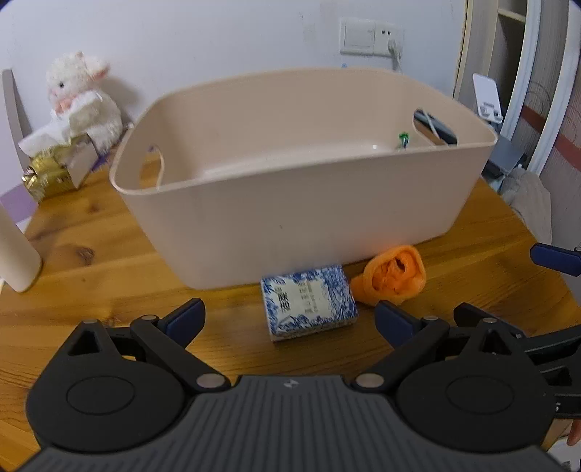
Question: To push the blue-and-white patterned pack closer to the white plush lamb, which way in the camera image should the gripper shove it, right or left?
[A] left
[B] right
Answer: [A]

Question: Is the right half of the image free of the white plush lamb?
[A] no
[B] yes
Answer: [B]

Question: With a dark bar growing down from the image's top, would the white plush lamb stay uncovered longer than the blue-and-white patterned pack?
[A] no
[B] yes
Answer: [A]

